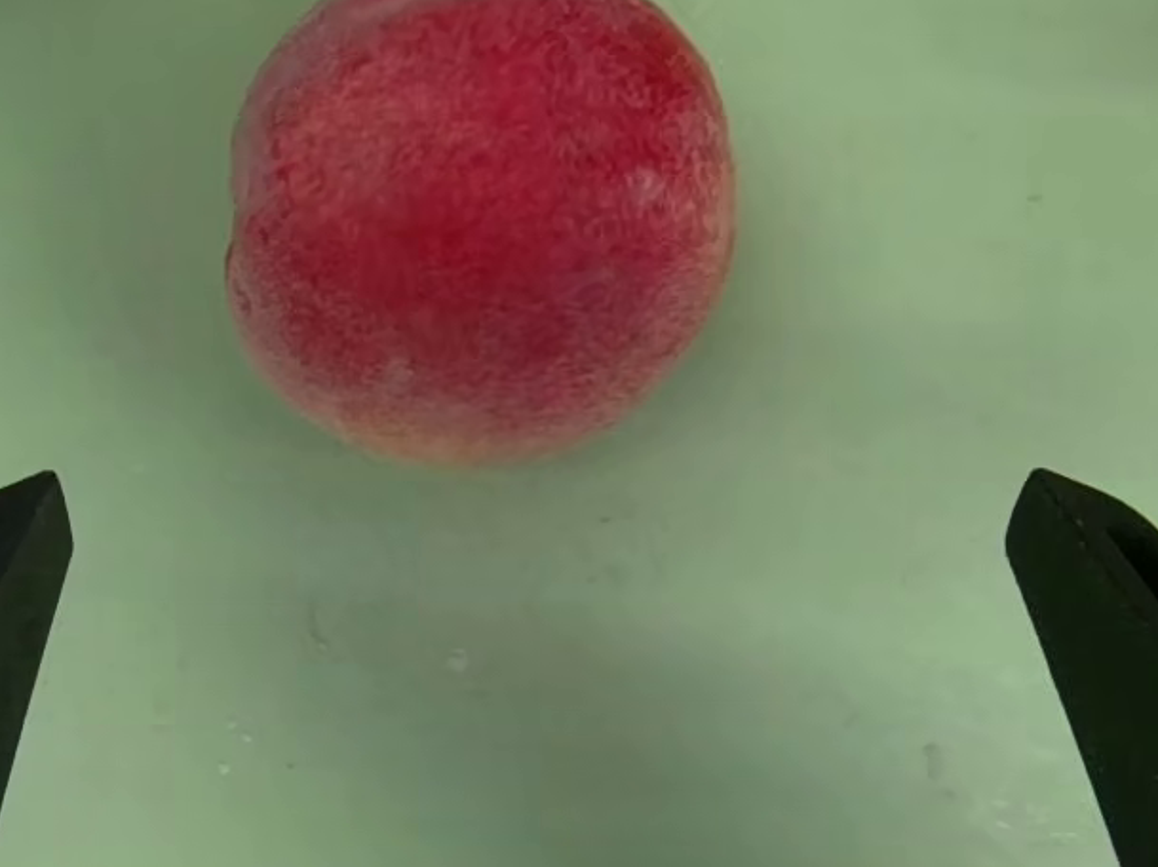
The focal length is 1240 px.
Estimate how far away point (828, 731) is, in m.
0.216
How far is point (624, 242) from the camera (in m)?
0.149
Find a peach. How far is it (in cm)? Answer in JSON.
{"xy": [482, 141], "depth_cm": 14.0}
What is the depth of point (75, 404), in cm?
23.1
